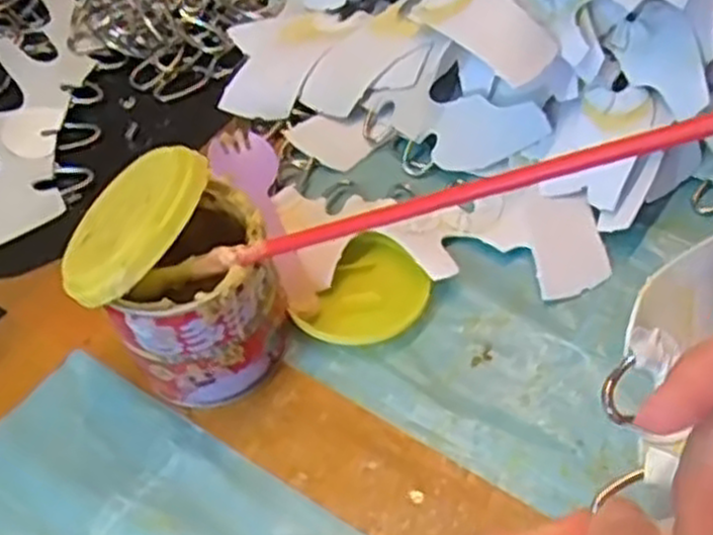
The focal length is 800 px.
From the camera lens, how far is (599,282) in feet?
1.17

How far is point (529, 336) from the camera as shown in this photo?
1.129ft

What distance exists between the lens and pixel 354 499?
0.31 m

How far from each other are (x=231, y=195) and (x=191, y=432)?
97 mm

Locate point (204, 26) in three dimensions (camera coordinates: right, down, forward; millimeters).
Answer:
(-89, -143, 476)

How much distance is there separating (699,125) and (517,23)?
173 millimetres

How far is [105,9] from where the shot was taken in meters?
0.48

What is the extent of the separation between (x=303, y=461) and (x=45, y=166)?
21.6 centimetres

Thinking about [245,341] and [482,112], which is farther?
[482,112]

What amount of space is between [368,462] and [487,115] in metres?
0.18

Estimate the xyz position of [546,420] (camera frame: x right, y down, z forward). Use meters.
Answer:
(0.077, 0.062, 0.320)

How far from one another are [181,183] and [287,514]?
0.13 m

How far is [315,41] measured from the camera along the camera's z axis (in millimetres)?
444

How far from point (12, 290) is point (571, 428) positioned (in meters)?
0.26

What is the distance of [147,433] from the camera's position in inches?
13.06

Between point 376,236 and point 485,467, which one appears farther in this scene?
point 376,236

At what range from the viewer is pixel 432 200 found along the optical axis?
0.817ft

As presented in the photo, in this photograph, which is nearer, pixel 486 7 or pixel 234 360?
pixel 234 360

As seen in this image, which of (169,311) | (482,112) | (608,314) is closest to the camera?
(169,311)

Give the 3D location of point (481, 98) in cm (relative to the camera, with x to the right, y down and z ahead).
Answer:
(6.3, -8.4, 38.9)

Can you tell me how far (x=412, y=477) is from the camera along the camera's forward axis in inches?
12.29

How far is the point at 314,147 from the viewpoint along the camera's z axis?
0.41m

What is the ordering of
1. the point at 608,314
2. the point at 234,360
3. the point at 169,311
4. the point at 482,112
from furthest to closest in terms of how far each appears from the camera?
the point at 482,112, the point at 608,314, the point at 234,360, the point at 169,311
